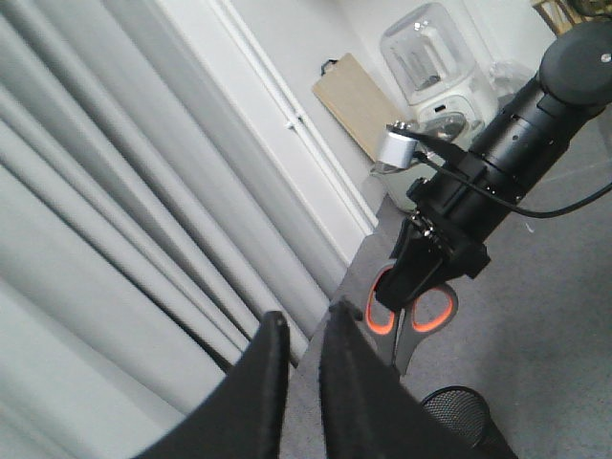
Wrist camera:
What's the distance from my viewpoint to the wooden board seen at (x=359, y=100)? 1316 millimeters
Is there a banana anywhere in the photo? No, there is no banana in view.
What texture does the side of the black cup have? A fine mesh
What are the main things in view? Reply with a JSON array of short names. ["scissors", "black robot arm", "black mesh cup", "grey countertop", "white panels", "wooden board", "clear and white container or appliance"]
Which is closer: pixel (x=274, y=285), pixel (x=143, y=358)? pixel (x=143, y=358)
